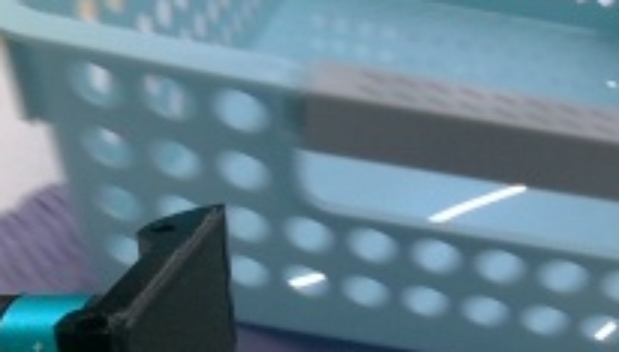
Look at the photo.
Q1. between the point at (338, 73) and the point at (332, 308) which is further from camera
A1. The point at (332, 308)

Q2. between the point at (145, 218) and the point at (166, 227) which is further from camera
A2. The point at (145, 218)

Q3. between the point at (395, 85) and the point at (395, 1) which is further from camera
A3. The point at (395, 1)

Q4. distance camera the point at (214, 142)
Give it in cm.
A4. 16.5 centimetres

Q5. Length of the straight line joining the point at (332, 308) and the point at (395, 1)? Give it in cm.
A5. 27.2 centimetres

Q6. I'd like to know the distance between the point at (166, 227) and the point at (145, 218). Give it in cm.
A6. 8.8 centimetres

